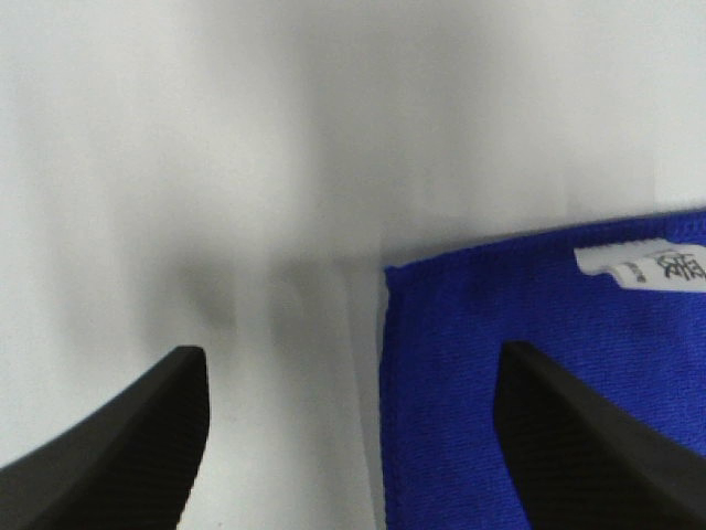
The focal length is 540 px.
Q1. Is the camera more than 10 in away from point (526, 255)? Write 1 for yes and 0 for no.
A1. 0

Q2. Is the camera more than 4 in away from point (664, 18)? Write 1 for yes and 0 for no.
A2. 1

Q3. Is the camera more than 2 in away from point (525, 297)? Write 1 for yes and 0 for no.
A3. 1

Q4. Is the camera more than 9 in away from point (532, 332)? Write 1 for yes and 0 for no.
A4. 0

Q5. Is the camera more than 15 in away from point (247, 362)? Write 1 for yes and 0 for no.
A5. 0

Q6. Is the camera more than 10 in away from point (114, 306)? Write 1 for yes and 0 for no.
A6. 0

